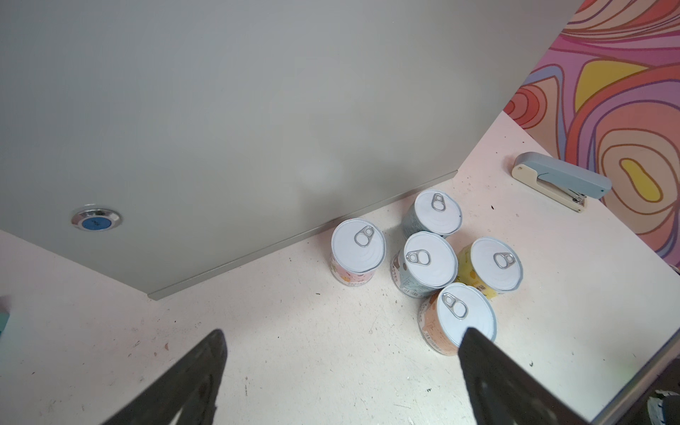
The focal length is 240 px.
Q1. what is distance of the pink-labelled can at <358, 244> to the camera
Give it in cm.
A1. Approx. 32.0 cm

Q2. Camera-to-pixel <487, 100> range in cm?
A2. Approx. 31.5 cm

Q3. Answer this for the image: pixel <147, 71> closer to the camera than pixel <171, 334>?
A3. Yes

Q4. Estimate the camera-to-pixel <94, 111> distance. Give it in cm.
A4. Approx. 13.0 cm

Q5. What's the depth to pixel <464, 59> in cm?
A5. Approx. 23.3 cm

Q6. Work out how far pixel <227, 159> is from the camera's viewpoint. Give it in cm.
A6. Approx. 19.6 cm

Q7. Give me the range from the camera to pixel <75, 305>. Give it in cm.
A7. Approx. 30.1 cm

